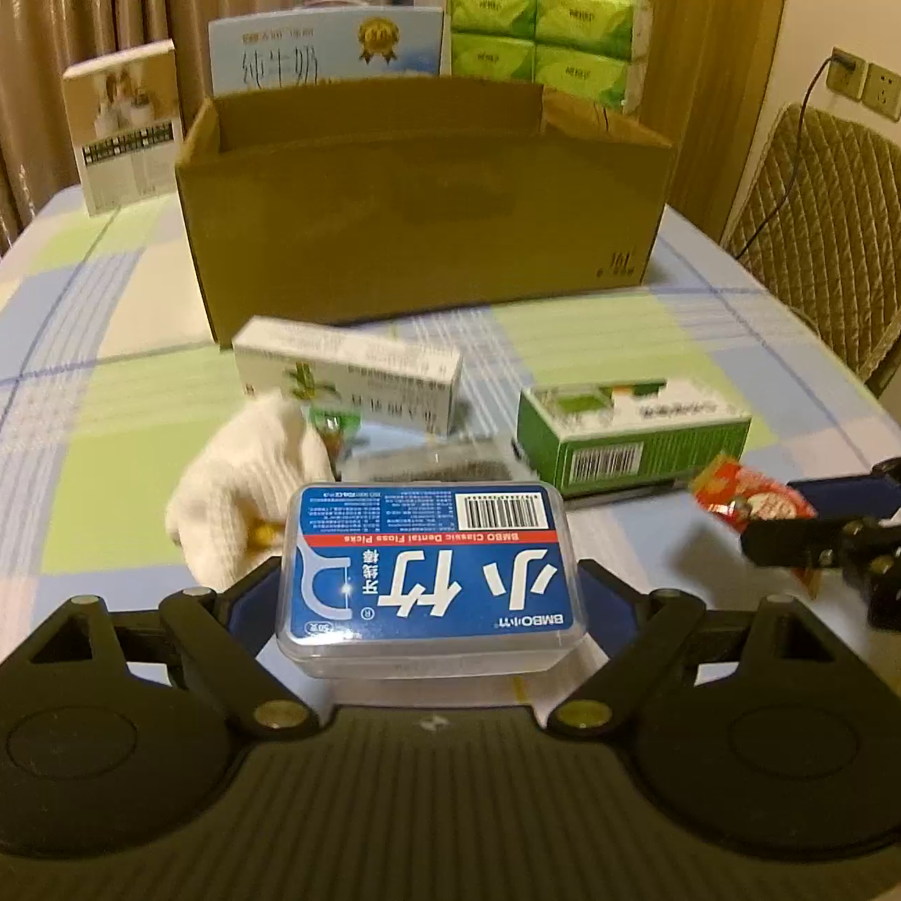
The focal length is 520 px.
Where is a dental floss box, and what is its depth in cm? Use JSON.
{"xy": [430, 565], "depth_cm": 13.0}
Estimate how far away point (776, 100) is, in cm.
68.0
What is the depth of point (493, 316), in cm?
35.7
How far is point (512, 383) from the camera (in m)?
0.312
